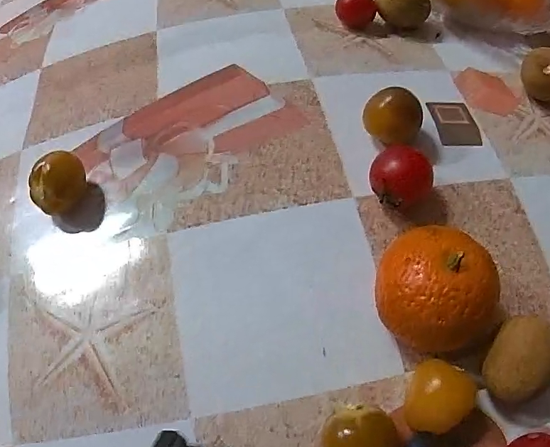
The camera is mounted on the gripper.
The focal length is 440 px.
- viewer distance to the spot at (15, 126): 188 millimetres
- camera-to-spot at (282, 177) distance: 160 millimetres
- direct distance the spot at (511, 18)–the spot at (540, 28): 22 millimetres
- spatial distance the spot at (290, 142) to the spot at (282, 177): 17 millimetres
- camera-to-spot at (460, 278) distance: 107 millimetres
- the spot at (511, 18) distance from viewpoint: 196 millimetres
- the spot at (540, 28) vs the spot at (290, 142) nearer: the spot at (290, 142)
